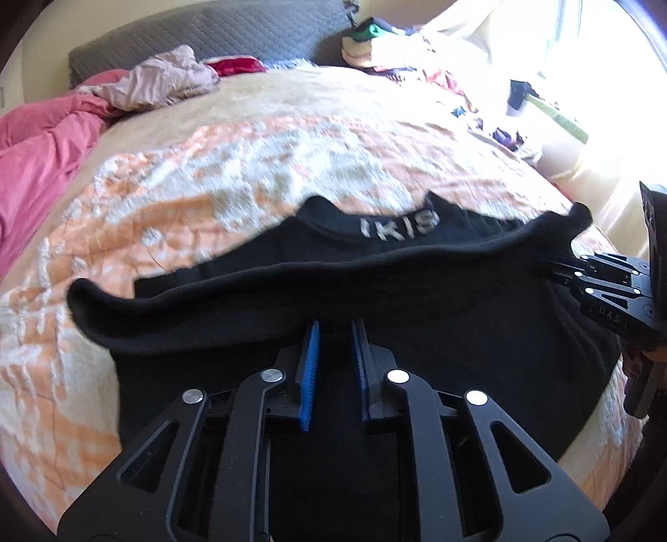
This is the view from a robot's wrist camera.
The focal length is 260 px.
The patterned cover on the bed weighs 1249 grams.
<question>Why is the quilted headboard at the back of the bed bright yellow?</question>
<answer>It isn't yellow; the quilted headboard is grey.</answer>
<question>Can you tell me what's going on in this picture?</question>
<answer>A black garment with pale lettering at its collar is spread on a bed with an orange and white patterned cover, with one gripper in the foreground, another at the right edge, and more clothes and bedding behind.</answer>
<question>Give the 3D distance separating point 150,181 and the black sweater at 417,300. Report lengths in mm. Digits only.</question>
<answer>316</answer>
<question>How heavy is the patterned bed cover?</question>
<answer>It weighs 1249 grams.</answer>
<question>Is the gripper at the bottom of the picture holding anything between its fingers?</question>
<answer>No, its two fingers are apart with nothing clamped between them, though they are right over the dark fabric.</answer>
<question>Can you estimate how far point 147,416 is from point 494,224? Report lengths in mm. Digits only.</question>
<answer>338</answer>
